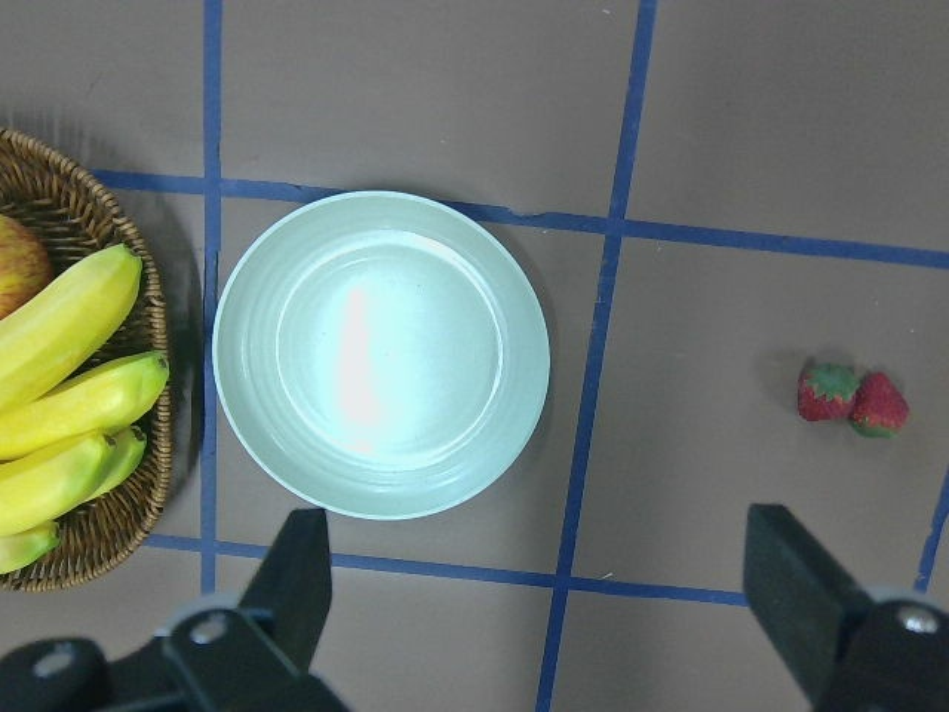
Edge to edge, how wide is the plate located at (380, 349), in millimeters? 196 millimeters
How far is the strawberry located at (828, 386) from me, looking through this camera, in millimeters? 404 millimeters, roughly.
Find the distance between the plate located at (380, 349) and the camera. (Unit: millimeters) Maybe 423 millimeters.
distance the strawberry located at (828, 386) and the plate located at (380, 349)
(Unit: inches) Just about 10.5 inches.
